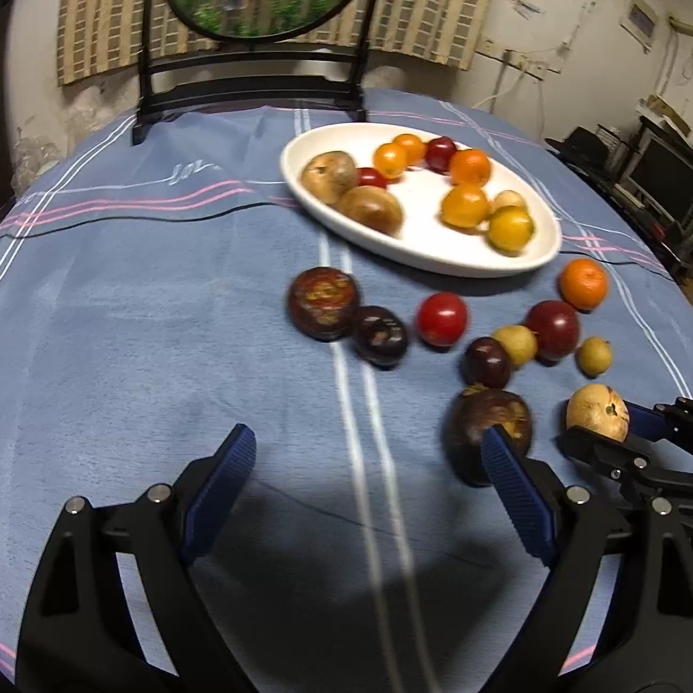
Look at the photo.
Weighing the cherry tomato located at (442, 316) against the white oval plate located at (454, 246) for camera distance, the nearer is the cherry tomato.
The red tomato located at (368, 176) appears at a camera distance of 23.3cm.
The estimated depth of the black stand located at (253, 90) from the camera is 37.7cm.
